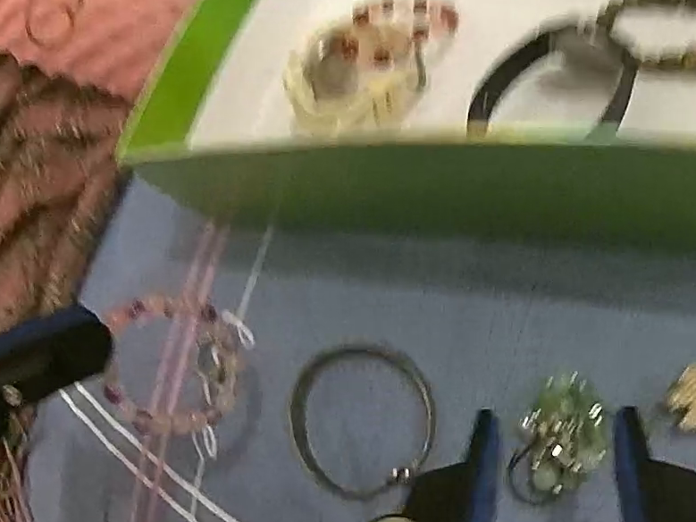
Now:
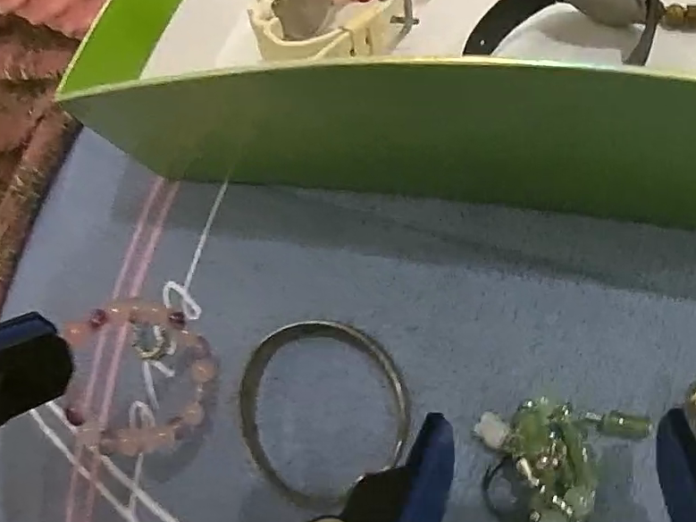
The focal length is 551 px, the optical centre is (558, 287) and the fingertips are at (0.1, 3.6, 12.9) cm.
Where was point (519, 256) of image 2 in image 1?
[523, 284]
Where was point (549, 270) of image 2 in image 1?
[549, 294]
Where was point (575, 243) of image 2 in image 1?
[570, 270]
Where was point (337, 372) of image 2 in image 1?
[373, 386]
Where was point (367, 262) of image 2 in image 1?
[395, 292]
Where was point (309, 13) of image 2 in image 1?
[335, 75]
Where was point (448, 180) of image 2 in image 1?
[460, 223]
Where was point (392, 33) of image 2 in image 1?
[408, 98]
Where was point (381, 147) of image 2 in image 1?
[403, 200]
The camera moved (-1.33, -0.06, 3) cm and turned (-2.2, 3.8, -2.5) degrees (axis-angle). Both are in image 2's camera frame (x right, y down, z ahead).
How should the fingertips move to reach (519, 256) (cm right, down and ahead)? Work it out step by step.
Same point in image 1: (523, 284)
Lens distortion: small
With the camera's turn undone = (523, 284) rotated by (2.2, -3.8, 2.5) degrees = (487, 260)
Parallax in x = 487 - 519 = -32 px
Pixels from centre = 487 - 558 = -71 px
Depth = (focal length * move right - pixels from centre * move ahead) / parallax = (551 * (-1.33) - (-71) * 3) / (-32) = (-732.83 - (-213)) / (-32) = -519.83 / (-32) = 16.2 cm
Right of the camera = (x - centre x) * depth / focal length = (519 - 558) * 16.2 / 551 = -1.1 cm
Down from the camera = (y - centre y) * depth / focal length = (256 - 287) * 16.2 / 551 = -0.9 cm
From the fingertips = (right, down, depth) - fingertips = (-1.1, -0.9, 16.2) - (0.1, 3.6, 12.9) = (-1.2, -4.5, 3.3) cm
Between the fingers? no
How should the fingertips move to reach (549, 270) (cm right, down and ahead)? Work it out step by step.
Same point in image 1: (549, 294)
Lens distortion: small
With the camera's turn undone = (549, 294) rotated by (2.2, -3.8, 2.5) degrees = (513, 272)
Parallax in x = 513 - 549 = -36 px
Pixels from centre = 513 - 558 = -45 px
Depth = (focal length * move right - pixels from centre * move ahead) / parallax = (551 * (-1.33) - (-45) * 3) / (-36) = (-732.83 - (-135)) / (-36) = -597.83 / (-36) = 16.6 cm
Right of the camera = (x - centre x) * depth / focal length = (549 - 558) * 16.6 / 551 = -0.3 cm
Down from the camera = (y - centre y) * depth / focal length = (270 - 287) * 16.6 / 551 = -0.5 cm
From the fingertips = (right, down, depth) - fingertips = (-0.3, -0.5, 16.6) - (0.1, 3.6, 12.9) = (-0.4, -4.1, 3.7) cm
Between the fingers? no
